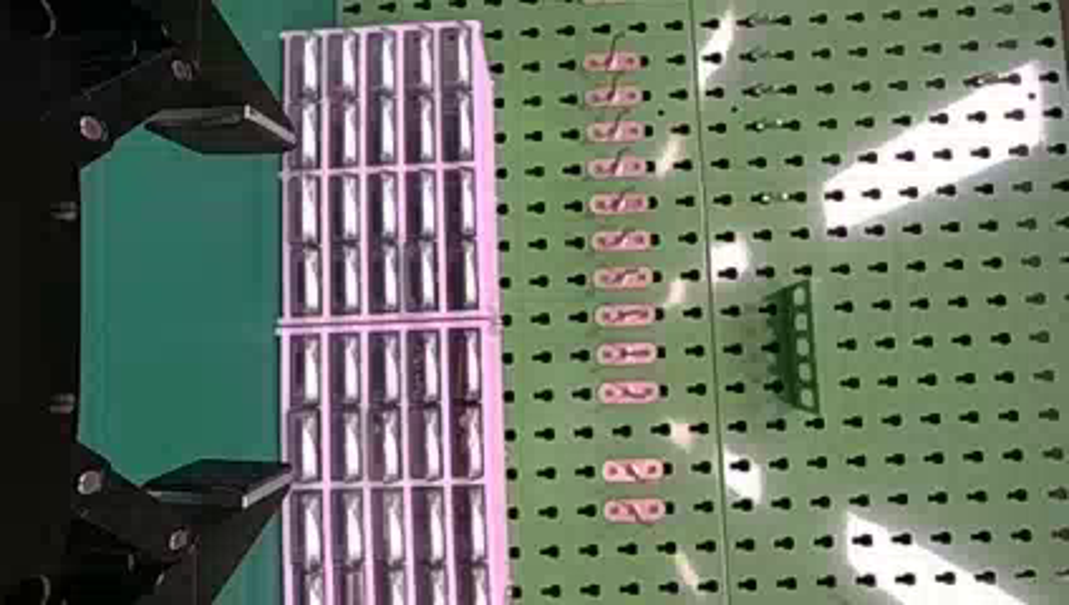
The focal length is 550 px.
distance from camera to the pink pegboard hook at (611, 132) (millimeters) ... 735
